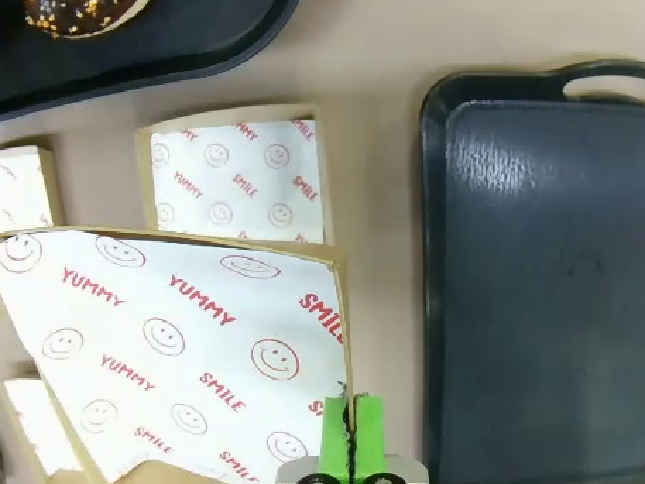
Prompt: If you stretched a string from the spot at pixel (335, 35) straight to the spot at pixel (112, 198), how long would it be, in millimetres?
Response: 210 mm

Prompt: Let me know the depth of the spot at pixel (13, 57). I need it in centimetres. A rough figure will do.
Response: 35 cm

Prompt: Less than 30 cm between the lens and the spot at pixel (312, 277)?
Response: Yes

